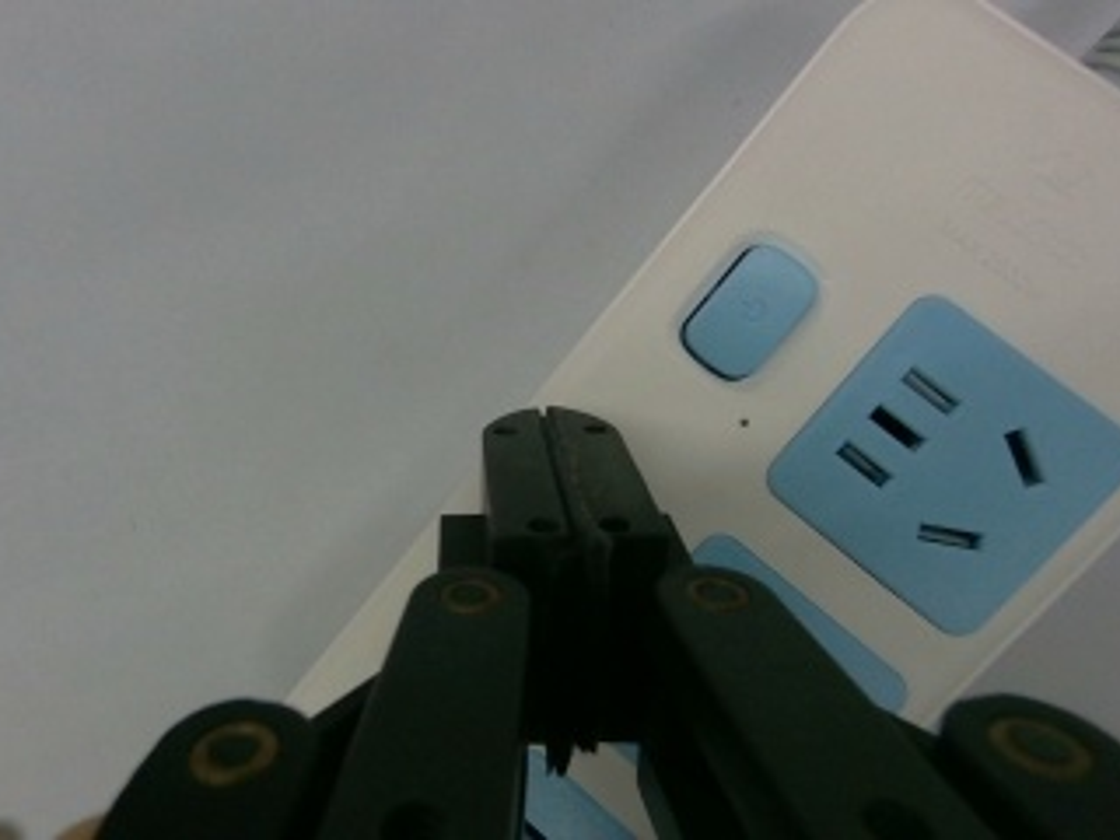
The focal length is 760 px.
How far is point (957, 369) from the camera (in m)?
0.10
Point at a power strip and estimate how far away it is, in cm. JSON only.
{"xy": [894, 362], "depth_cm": 10.0}
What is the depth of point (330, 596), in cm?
14.9
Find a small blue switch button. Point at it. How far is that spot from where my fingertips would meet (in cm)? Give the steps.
Where the fingertips would meet: at (548, 471), depth: about 11.4 cm
Small blue switch button: at (754, 306), depth: about 10.2 cm
Forward = object depth - fingertip depth = 10.2 - 11.4 = -1.2 cm
Right of the fingertips: about 2.7 cm
Down from the fingertips: about -2.3 cm
Total distance = sqrt(forward^2 + right^2 + down^2) = sqrt((-1.2)^2 + 2.7^2 + (-2.3)^2) = 3.7 cm
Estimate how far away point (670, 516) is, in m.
0.11
